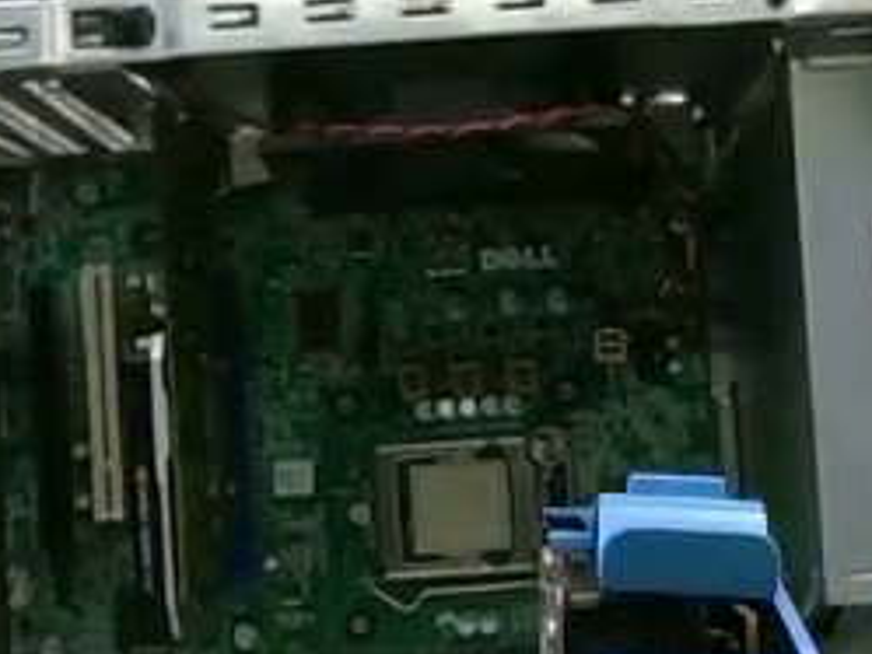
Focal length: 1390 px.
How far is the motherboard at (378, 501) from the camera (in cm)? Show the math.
True span: about 19.9 cm
Opposite edges: (8, 517), (596, 492)
Apparent span = sqrt((596 - 8)^2 + (517 - 492)^2) = 589 px
Depth = focal length * true span / apparent span = 1390 * 19.9 / 589 = 47.0 cm
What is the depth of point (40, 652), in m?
0.47
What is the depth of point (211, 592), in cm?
43.0
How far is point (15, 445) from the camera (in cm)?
46.8
